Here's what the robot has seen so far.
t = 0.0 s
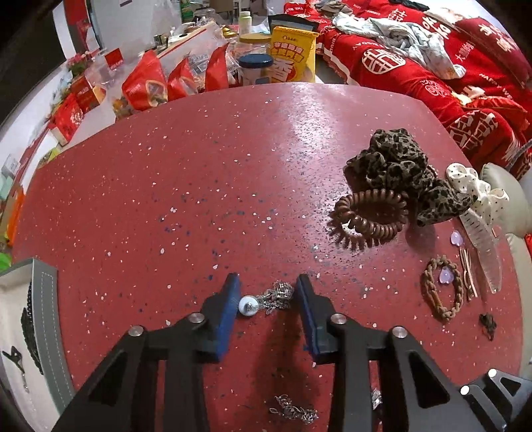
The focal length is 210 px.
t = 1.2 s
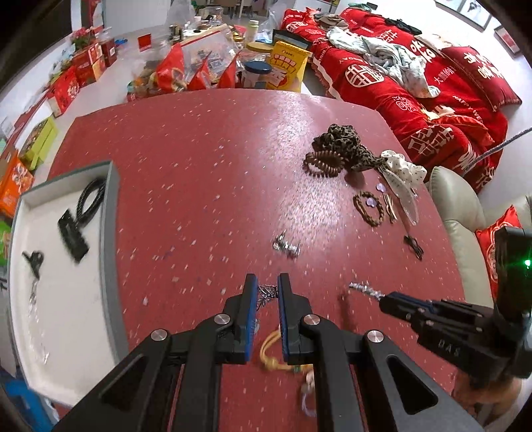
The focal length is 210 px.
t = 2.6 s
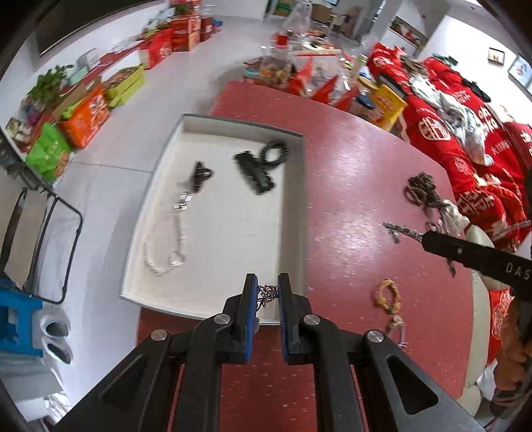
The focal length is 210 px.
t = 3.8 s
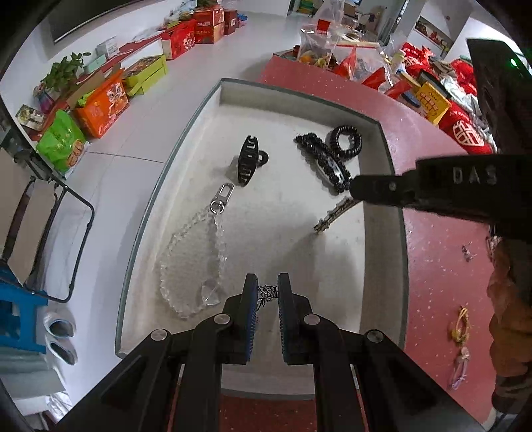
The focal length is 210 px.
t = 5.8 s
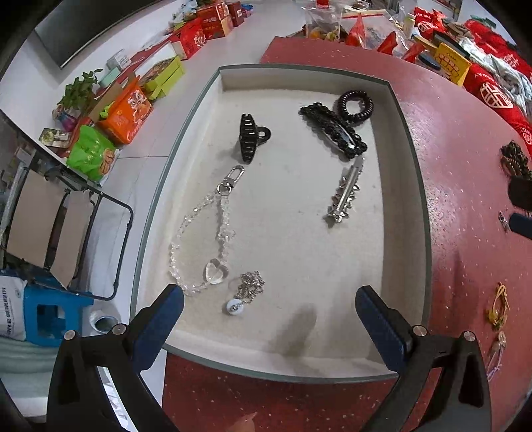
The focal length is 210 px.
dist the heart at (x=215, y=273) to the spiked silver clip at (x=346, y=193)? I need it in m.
0.121
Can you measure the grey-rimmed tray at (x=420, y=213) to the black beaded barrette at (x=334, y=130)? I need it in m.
0.108
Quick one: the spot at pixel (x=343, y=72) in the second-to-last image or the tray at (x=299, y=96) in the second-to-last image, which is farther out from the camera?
spot at pixel (x=343, y=72) in the second-to-last image
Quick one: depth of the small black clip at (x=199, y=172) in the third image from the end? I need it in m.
0.260
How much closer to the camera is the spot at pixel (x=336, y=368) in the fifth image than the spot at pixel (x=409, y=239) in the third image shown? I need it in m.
0.222
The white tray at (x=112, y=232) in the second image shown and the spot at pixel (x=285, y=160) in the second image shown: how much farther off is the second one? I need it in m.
0.105
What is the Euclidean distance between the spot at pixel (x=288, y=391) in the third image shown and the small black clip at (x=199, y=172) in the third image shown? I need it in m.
0.313
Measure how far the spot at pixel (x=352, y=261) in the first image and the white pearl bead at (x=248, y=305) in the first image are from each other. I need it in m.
0.078
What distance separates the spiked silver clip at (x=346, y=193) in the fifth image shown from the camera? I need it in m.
0.156
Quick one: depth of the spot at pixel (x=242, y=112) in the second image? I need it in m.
0.315
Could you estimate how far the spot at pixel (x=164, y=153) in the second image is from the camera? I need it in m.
0.250
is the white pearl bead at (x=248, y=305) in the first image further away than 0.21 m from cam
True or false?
false
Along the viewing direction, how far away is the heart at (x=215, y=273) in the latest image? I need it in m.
0.153
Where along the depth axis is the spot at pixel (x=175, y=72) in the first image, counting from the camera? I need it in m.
0.306
